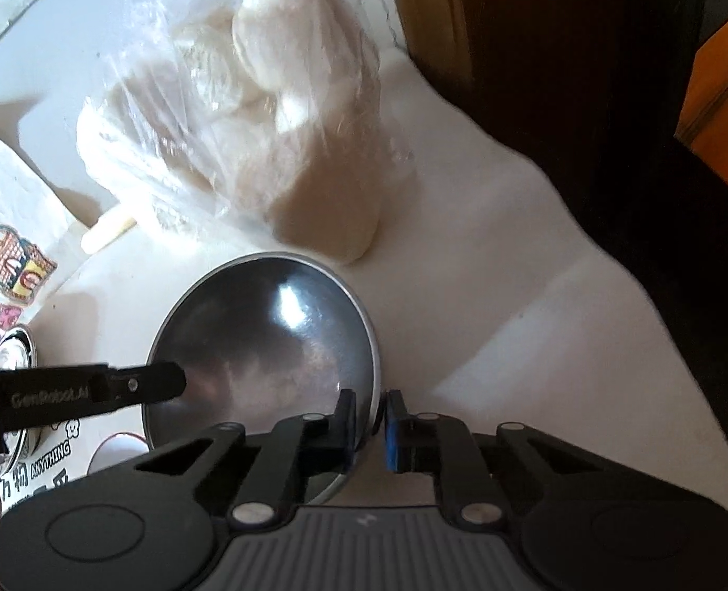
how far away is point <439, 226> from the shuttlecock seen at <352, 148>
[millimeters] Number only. shuttlecock not visible
